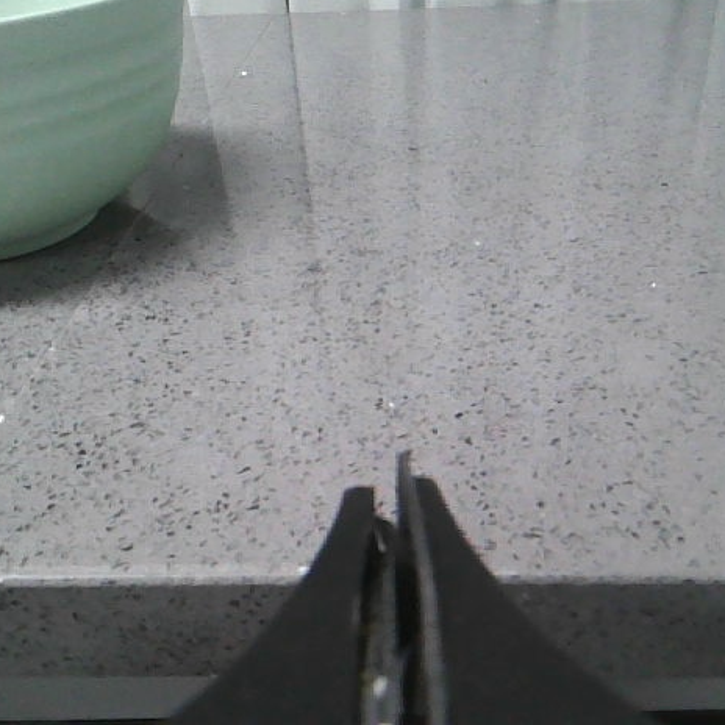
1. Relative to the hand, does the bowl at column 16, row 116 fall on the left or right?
left
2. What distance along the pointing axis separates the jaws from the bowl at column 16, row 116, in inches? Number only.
6
